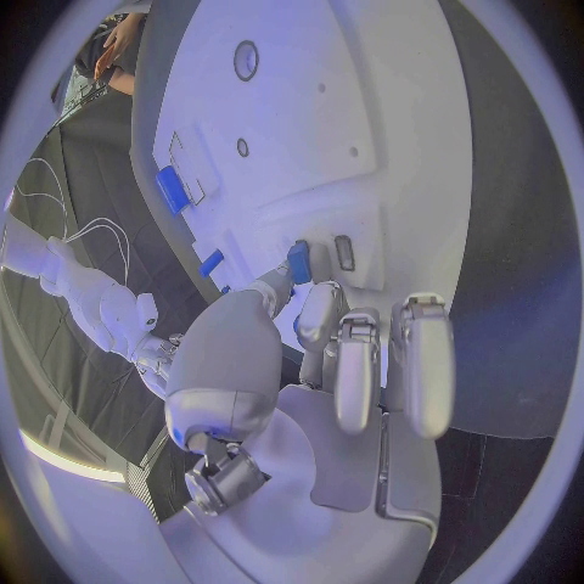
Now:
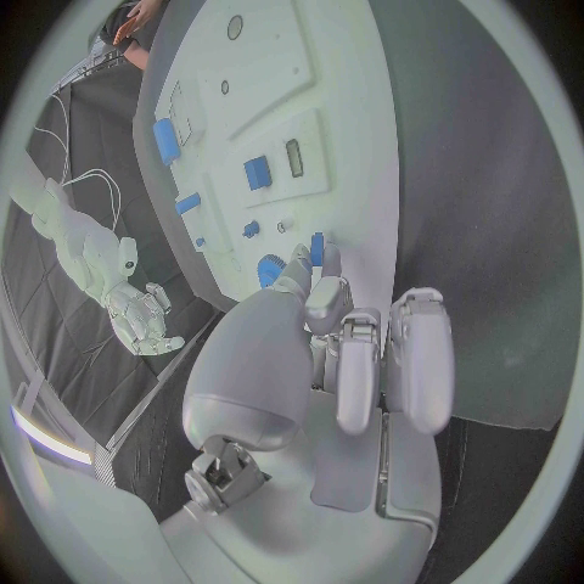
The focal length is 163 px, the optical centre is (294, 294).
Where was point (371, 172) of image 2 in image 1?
[430, 278]
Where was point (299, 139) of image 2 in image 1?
[354, 236]
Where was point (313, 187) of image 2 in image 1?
[366, 284]
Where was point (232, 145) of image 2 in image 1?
[260, 213]
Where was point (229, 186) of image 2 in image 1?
[258, 251]
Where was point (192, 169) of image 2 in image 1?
[209, 222]
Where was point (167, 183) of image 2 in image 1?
[179, 223]
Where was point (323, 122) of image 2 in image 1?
[383, 219]
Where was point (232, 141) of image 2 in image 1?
[260, 209]
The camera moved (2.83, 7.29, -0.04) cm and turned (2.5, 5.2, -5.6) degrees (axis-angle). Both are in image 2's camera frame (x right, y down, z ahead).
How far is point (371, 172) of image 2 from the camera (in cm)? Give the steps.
Match in image 1: (430, 278)
Lens distortion: too large to triangulate
Depth ≈ 9.6 cm
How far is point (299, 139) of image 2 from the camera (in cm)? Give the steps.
Match in image 1: (354, 236)
Lens distortion: too large to triangulate
Depth ≈ 10.4 cm
